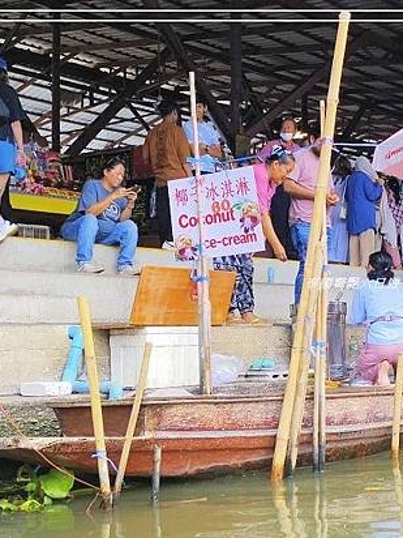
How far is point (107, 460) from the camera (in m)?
4.938
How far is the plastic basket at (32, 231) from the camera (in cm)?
977.3
